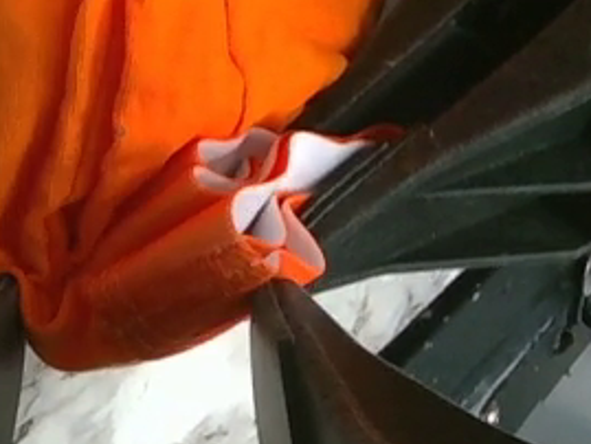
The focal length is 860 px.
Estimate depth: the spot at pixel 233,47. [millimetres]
Around 148 millimetres.
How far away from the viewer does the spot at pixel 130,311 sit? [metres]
Looks like 0.143 metres.
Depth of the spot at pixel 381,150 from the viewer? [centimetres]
It's 17.1 centimetres away.
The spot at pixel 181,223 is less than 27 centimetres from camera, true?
Yes
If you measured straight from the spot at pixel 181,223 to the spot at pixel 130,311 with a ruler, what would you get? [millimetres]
About 18 millimetres, straight-line.
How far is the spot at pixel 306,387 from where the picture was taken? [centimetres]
Roughly 10.4 centimetres from the viewpoint.
